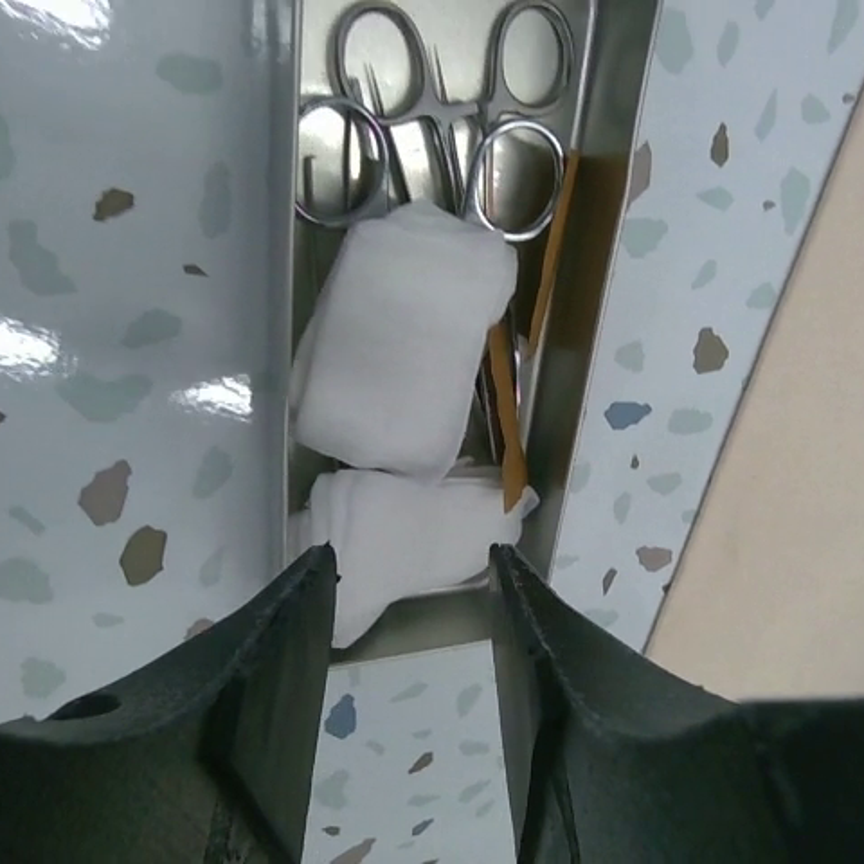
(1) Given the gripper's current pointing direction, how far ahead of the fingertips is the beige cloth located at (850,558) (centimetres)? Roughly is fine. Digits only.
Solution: 10
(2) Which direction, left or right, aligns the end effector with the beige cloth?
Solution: right
